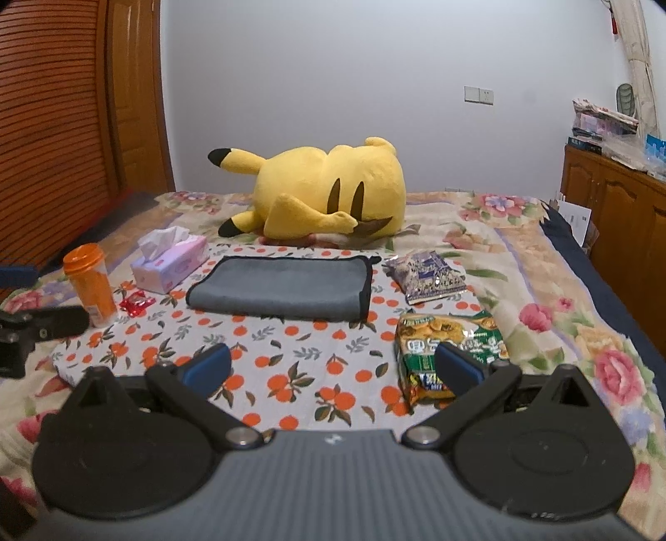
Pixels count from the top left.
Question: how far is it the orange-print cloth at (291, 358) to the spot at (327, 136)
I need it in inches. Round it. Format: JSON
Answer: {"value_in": 60}

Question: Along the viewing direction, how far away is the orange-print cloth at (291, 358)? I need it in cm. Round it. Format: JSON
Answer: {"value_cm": 38}

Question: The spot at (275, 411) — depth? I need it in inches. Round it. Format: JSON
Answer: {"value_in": 12}

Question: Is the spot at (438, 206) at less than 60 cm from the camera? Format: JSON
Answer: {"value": false}

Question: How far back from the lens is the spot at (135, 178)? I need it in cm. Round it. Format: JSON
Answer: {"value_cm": 151}

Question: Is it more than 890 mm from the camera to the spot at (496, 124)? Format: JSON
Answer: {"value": true}

